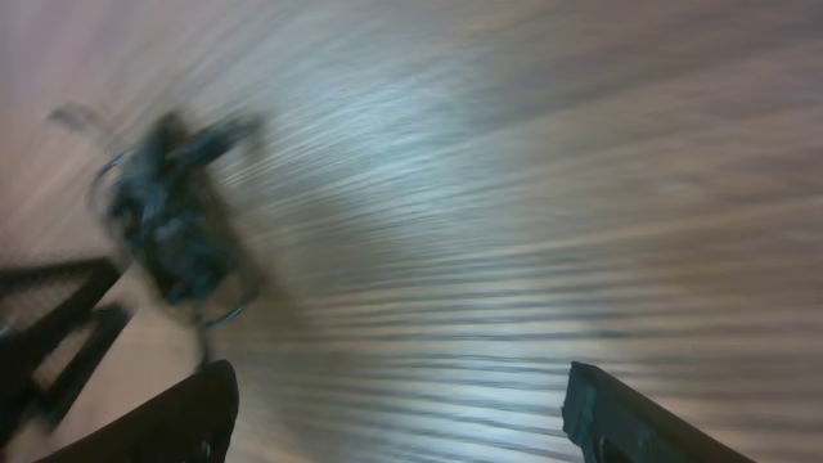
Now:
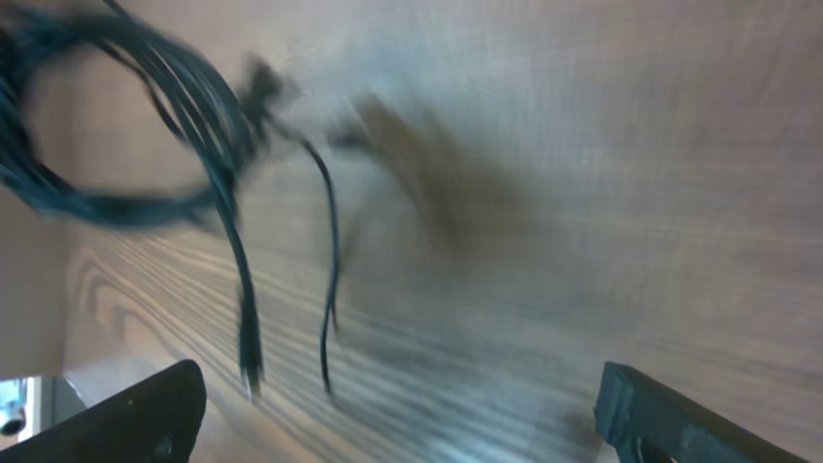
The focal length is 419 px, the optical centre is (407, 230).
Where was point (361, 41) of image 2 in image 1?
[146, 80]
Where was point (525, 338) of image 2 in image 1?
[357, 303]
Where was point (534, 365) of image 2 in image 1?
[372, 324]
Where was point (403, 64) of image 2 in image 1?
[182, 89]
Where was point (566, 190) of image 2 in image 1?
[331, 156]
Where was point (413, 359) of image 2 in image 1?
[295, 356]
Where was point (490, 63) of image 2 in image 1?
[238, 62]
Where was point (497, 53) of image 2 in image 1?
[238, 50]
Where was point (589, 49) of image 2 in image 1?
[296, 19]
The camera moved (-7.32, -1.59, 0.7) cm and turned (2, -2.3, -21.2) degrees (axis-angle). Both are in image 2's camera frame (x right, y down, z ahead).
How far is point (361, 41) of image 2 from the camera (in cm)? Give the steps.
Match in image 1: (146, 80)
Lens distortion: small
With the camera's turn undone = (146, 80) rotated by (-2, 2.3, 21.2) degrees = (238, 21)
Parallax in x = 238 − 361 = -123 px
Pixels from centre = 238 − 407 = -169 px
Depth = (focal length × move right − pixels from centre × move ahead) / parallax = (419 × (-7.32) − (-169) × 0.7) / (-123) = (-3067.08 − (-118.3)) / (-123) = -2948.78 / (-123) = 24.0 cm
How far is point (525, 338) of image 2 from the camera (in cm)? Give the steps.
Match in image 1: (357, 303)
Lens distortion: small
With the camera's turn undone = (357, 303) rotated by (-2, 2.3, 21.2) degrees = (348, 297)
Parallax in x = 348 − 525 = -177 px
Pixels from centre = 348 − 407 = -59 px
Depth = (focal length × move right − pixels from centre × move ahead) / parallax = (419 × (-7.32) − (-59) × 0.7) / (-177) = (-3067.08 − (-41.3)) / (-177) = -3025.78 / (-177) = 17.1 cm
